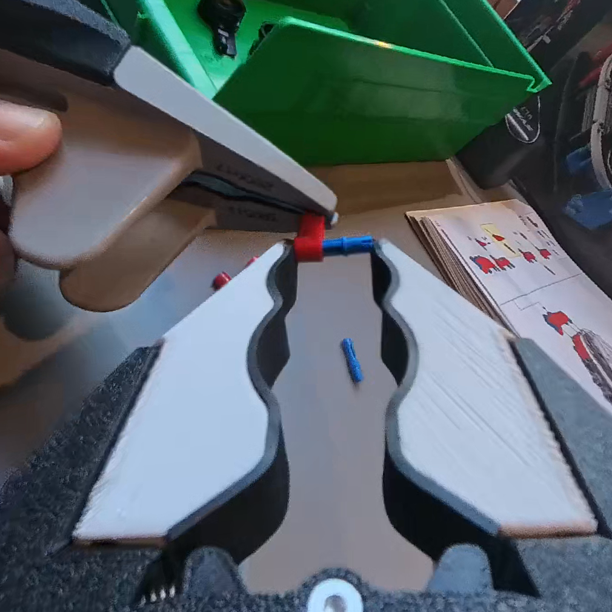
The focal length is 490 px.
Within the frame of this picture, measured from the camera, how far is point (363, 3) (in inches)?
18.29

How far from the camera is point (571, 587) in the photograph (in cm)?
5.6

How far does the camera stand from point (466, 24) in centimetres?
40.1

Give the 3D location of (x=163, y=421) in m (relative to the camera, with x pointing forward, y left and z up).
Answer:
(0.081, 0.022, -0.018)

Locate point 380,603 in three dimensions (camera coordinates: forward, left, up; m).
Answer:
(0.053, -0.008, -0.032)

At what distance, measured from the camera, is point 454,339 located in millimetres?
95

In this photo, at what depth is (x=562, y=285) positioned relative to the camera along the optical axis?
394 mm

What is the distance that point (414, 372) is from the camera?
0.289 feet

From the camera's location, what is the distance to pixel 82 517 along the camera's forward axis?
2.64 inches

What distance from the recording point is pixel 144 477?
2.82 inches

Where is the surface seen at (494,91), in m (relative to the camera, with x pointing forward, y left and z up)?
(0.336, -0.136, 0.154)

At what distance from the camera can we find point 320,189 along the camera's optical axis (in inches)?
5.35
